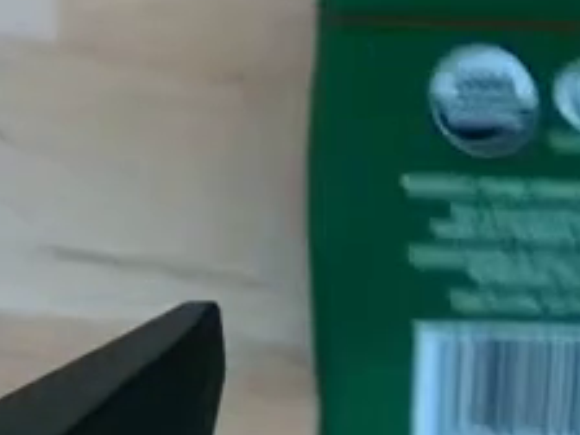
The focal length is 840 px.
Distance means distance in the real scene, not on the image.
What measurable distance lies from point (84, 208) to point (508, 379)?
75 millimetres

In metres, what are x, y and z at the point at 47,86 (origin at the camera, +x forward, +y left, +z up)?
(0.141, 0.037, 0.021)

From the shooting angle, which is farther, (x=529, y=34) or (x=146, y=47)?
(x=146, y=47)

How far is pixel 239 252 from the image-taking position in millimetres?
145

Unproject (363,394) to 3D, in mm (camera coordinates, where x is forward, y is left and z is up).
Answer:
(116, -10, -24)

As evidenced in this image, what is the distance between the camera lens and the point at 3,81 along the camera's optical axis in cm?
14.1

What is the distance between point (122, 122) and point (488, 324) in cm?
6.7

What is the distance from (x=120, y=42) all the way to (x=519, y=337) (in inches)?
2.98

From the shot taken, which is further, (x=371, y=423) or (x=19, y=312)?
(x=19, y=312)

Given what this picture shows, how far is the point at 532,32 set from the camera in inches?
3.92

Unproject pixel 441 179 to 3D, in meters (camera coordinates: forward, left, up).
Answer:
(0.107, -0.020, 0.005)

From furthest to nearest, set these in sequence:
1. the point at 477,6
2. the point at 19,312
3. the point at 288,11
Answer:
the point at 19,312 > the point at 288,11 > the point at 477,6

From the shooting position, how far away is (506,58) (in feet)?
0.331

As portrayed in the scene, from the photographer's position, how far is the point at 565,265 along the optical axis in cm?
10.8

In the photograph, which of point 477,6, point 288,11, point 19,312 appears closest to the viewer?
point 477,6

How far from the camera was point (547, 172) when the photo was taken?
0.104m

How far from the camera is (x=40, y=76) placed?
140 millimetres

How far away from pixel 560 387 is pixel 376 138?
0.140 feet

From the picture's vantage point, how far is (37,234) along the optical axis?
0.487 ft

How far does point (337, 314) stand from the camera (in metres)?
0.114

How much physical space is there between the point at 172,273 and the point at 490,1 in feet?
0.242

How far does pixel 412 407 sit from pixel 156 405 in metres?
0.040
